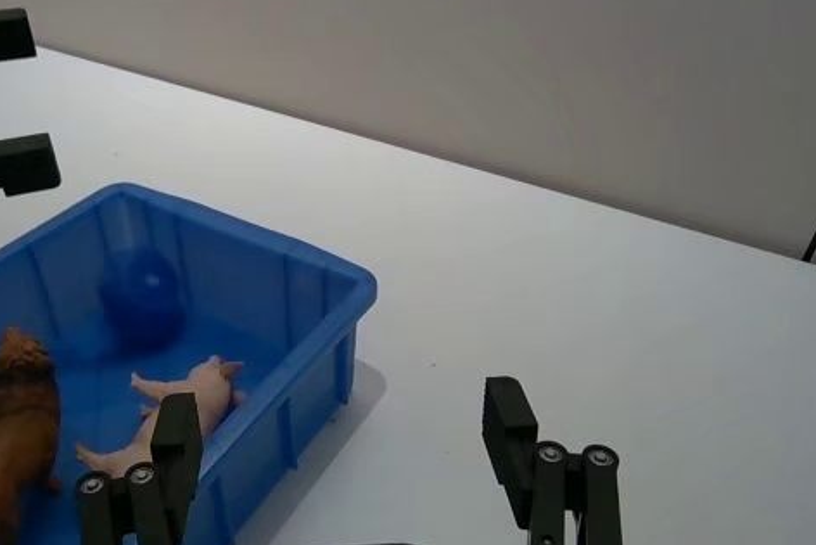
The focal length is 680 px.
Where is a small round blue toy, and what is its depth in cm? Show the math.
Position in the image: (139, 289)
Opposite edges: (128, 251), (156, 347)
Size in the image = sqrt((156 - 128)^2 + (347 - 251)^2) = 100 px
Real size ≈ 5.7 cm
Depth = focal length * real size / size in the image = 680 * 5.7 / 100 = 38.8 cm
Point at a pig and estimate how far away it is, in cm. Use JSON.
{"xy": [211, 378], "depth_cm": 33.3}
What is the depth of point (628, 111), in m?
0.477
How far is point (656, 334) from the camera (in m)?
0.395
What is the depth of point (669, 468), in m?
0.321
